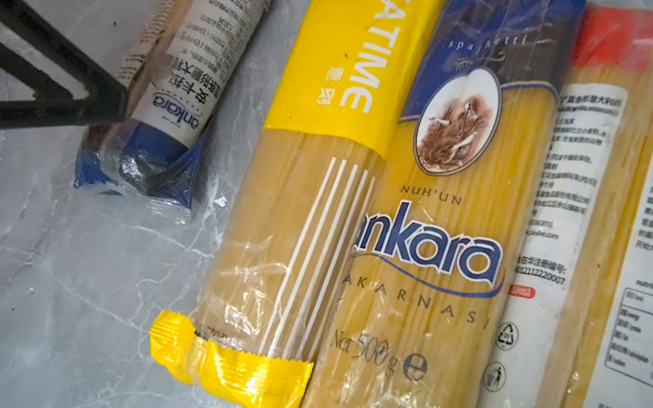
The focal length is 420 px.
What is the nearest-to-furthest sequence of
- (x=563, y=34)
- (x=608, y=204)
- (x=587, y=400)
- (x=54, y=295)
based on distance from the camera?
(x=587, y=400)
(x=608, y=204)
(x=563, y=34)
(x=54, y=295)

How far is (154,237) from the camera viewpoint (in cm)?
27.3

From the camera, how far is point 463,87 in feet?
0.64

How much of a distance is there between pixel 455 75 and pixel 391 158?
0.05m

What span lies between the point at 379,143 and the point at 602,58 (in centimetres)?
11.0

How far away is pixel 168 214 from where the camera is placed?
0.906 ft

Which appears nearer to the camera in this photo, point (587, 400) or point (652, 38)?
point (587, 400)

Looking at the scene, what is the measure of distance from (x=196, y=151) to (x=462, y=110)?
0.16 m

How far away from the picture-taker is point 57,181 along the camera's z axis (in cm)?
31.8

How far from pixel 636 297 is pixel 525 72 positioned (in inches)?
3.94

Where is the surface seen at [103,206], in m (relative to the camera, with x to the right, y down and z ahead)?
(-0.134, 0.003, 0.296)

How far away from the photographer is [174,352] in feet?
0.68

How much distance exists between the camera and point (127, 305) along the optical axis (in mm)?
261

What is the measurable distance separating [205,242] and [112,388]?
0.09m

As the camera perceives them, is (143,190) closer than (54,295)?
Yes

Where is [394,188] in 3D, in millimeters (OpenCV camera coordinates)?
(32, -6, 189)

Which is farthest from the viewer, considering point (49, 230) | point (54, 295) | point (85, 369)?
point (49, 230)

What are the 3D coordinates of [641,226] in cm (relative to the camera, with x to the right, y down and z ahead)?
(12.3, 0.8, 14.5)

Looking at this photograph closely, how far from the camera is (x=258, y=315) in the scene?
0.611 ft

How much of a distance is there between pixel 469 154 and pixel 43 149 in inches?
11.62

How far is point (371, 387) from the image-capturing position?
0.16 metres

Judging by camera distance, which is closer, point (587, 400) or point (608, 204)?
point (587, 400)

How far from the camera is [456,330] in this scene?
5.93 inches
